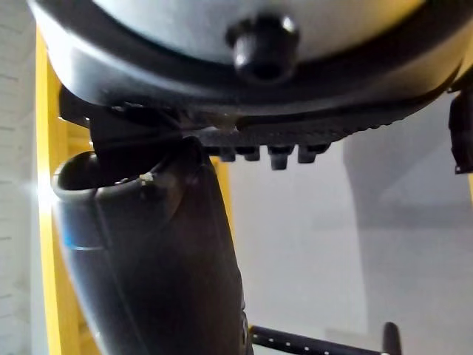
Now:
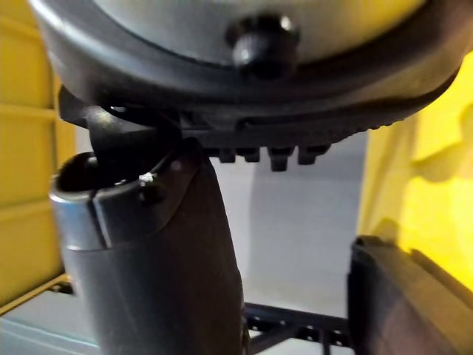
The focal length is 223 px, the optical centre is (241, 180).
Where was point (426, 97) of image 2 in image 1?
on the gripper
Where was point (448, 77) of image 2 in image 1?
on the gripper
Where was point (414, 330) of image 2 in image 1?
out of view
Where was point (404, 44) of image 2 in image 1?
on the gripper
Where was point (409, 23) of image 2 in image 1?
on the gripper
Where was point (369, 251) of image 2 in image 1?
out of view
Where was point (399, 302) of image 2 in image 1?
out of view
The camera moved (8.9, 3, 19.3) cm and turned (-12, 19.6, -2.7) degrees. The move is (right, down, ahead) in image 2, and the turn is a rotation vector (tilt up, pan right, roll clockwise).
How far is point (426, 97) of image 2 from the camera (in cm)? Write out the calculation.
Match in image 1: it moves with the camera, so can't triangulate
Estimated depth ≈ 6.5 cm
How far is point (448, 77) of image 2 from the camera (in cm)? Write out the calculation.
Match in image 1: it moves with the camera, so can't triangulate
Estimated depth ≈ 6.2 cm
